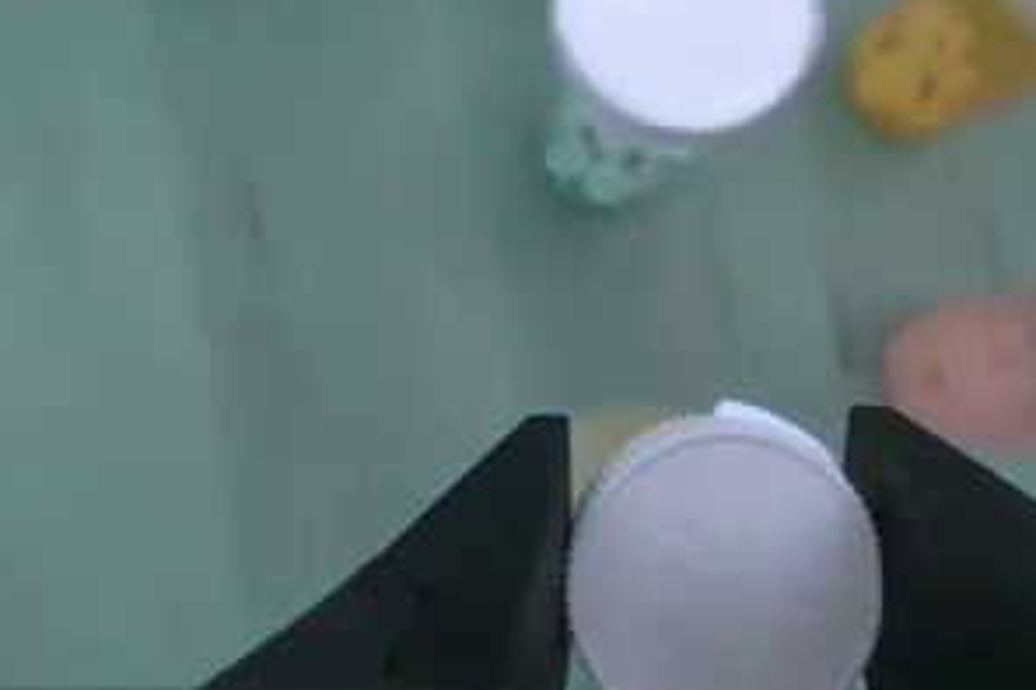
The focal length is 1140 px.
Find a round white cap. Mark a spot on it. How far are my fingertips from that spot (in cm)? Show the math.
Where the fingertips would meet: pixel (660, 451), depth ≈ 10.9 cm
Round white cap: pixel (722, 548), depth ≈ 8.3 cm
Ahead = object depth - fingertip depth = 8.3 - 10.9 = -2.6 cm
Right of the fingertips ≈ 0.2 cm
Down from the fingertips ≈ 0.3 cm
Straight-line distance = sqrt(ahead^2 + right^2 + down^2) = sqrt((-2.6)^2 + 0.2^2 + 0.3^2) = 2.6 cm
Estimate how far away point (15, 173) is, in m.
0.168
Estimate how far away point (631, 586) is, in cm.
8.4
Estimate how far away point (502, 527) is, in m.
0.079
